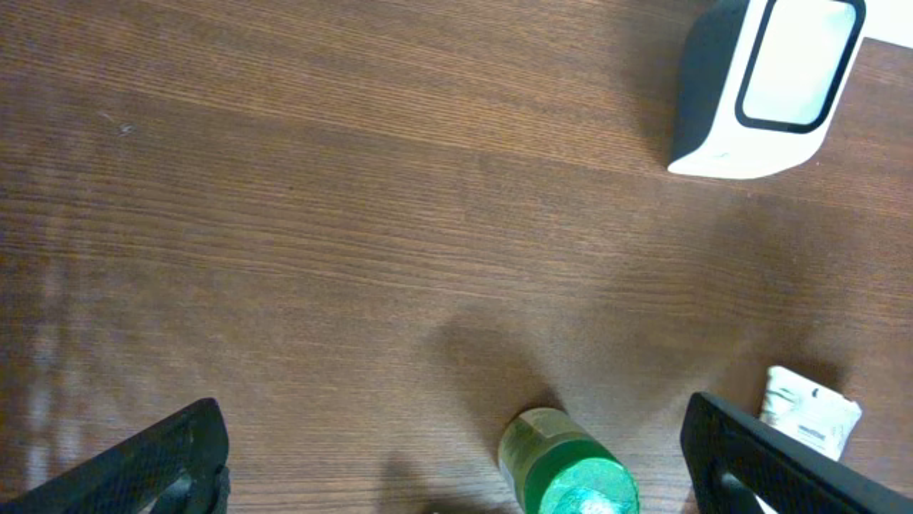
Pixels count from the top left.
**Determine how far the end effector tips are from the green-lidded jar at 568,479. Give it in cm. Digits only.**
21.0

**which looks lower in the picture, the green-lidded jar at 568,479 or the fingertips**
the green-lidded jar at 568,479

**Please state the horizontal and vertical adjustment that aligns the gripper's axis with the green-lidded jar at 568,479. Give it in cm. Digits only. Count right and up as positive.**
(6.5, -16.4)

